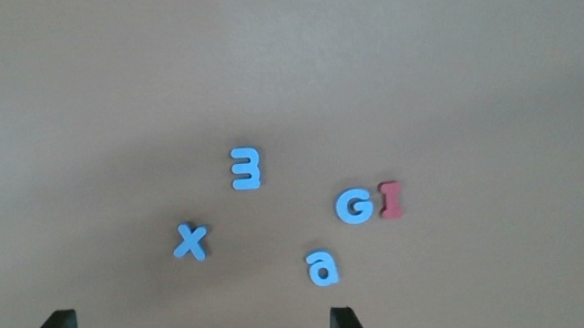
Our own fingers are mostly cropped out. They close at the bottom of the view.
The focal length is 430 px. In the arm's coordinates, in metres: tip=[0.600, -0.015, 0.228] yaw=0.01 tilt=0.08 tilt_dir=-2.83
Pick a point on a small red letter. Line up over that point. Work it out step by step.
Small red letter: pixel (390, 200)
Spot straight below the gripper: (237, 189)
Error right in the image ≈ 0.138 m
Error up in the image ≈ -0.009 m
Image right, in the arm's axes = (cos(yaw), sin(yaw)) = (cos(0.01), sin(0.01)) = (1.000, 0.010)
Image up, in the arm's axes = (-sin(yaw), cos(yaw)) = (-0.010, 1.000)
Move = error right × image right + error up × image up = 0.138 × (1.000, 0.010) + (-0.009) × (-0.010, 1.000) = (0.138, -0.008) m
Target = tip + move = (0.600, -0.015) + (0.138, -0.008) = (0.738, -0.023) m
Length of the move = √(0.138² + (-0.008)²) = 0.138 m
Lined up already (within 0.02 m)? 0.138 ≥ 0.02, so no
